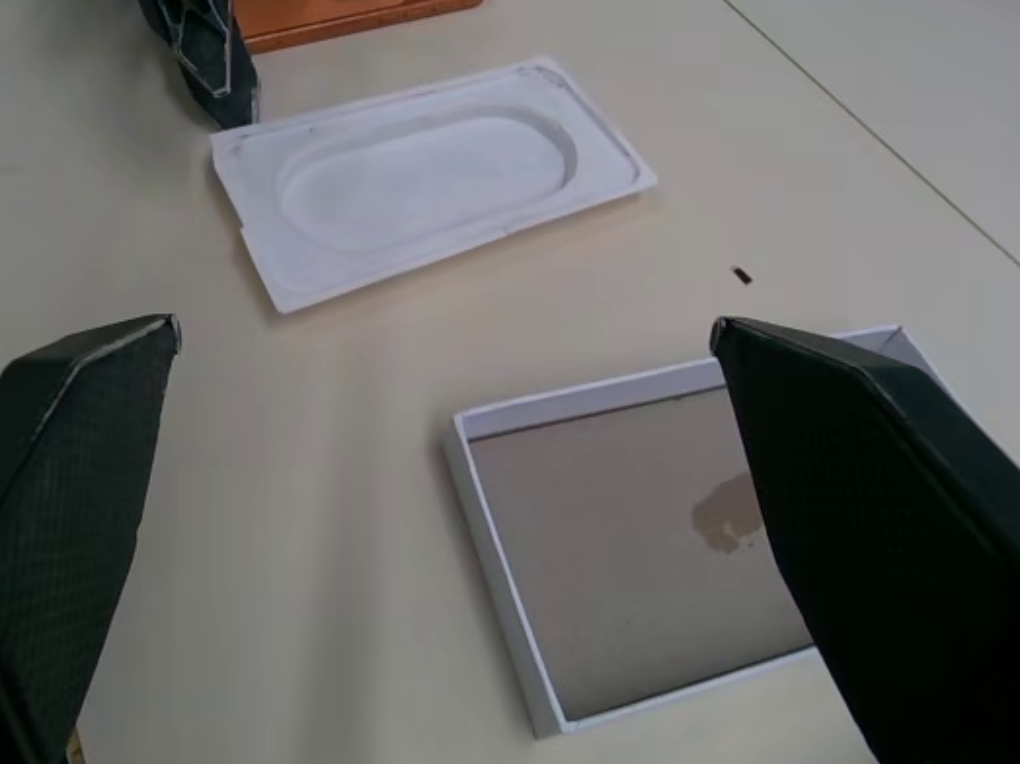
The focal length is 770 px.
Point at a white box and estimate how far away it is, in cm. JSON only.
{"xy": [513, 420], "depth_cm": 26.3}
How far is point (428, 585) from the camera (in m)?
0.237
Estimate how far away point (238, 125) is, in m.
0.330
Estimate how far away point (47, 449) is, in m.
0.064
